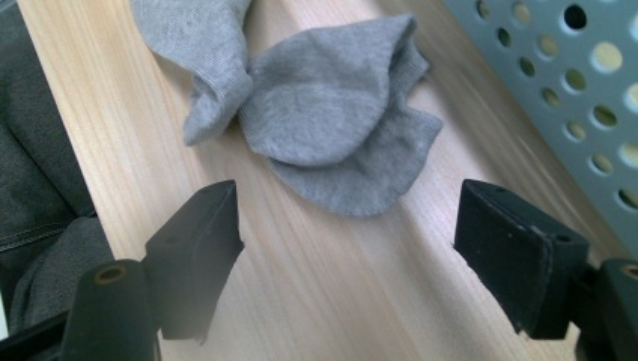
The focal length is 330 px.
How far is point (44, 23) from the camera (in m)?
0.191
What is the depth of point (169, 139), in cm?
16.9
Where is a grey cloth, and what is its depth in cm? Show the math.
Location: (355, 185)
Opposite edges: (319, 30), (364, 215)
Apparent span = sqrt((364 - 319)**2 + (215 - 30)**2) = 190 px
True span ~ 7.9 cm
Distance = focal length * true span / apparent span = 330 * 7.9 / 190 = 13.7 cm
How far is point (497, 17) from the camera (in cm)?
12.8
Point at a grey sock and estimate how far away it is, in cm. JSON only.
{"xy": [313, 109], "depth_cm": 14.4}
